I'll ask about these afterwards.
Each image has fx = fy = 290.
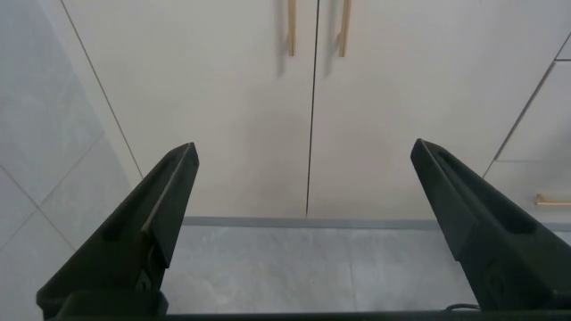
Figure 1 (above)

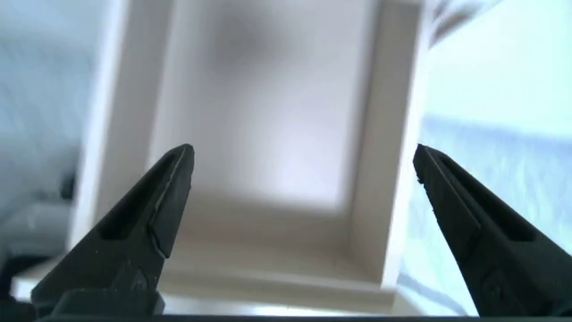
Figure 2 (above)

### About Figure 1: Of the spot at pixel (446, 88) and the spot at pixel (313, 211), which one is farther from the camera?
the spot at pixel (313, 211)

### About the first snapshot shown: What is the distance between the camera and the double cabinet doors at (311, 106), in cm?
56.1 cm

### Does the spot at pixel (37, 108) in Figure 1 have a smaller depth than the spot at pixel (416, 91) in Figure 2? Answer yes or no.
no

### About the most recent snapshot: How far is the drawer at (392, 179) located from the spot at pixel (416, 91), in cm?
10.4 cm

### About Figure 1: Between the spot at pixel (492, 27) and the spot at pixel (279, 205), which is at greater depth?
the spot at pixel (279, 205)

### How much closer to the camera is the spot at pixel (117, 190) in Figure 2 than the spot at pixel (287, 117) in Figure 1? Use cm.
22.7 cm

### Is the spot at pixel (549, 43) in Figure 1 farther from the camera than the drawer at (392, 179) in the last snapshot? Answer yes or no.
yes

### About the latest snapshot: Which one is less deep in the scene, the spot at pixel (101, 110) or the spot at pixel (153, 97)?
the spot at pixel (101, 110)

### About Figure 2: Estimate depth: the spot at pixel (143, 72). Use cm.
37.4 cm

